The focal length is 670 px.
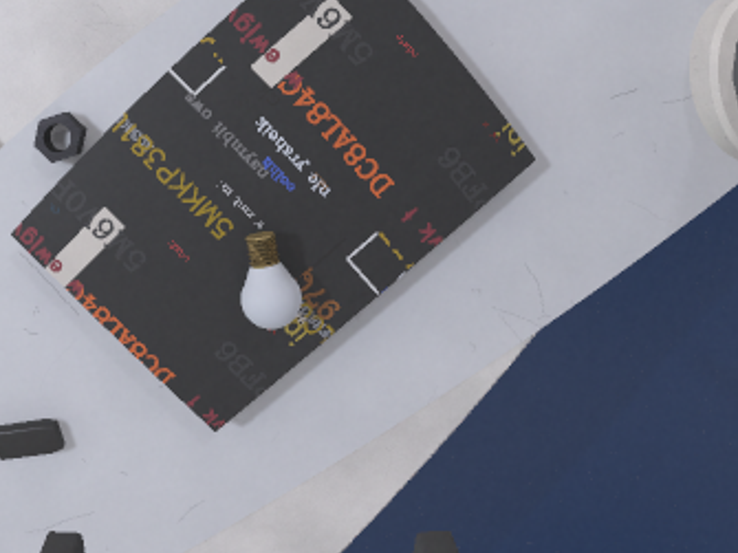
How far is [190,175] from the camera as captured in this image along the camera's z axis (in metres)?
0.262

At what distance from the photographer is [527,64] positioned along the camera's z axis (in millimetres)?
288

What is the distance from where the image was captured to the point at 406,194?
10.95 inches

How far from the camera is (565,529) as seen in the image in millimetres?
1371

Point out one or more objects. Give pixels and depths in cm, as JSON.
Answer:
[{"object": "USB stick", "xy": [20, 439], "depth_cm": 28.8}, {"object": "bulb", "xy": [269, 285], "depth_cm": 25.7}, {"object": "nut", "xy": [49, 146], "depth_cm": 25.9}, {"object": "book", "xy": [285, 153], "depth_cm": 26.6}]

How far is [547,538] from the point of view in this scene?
4.496 feet

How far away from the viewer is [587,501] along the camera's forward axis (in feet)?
4.457
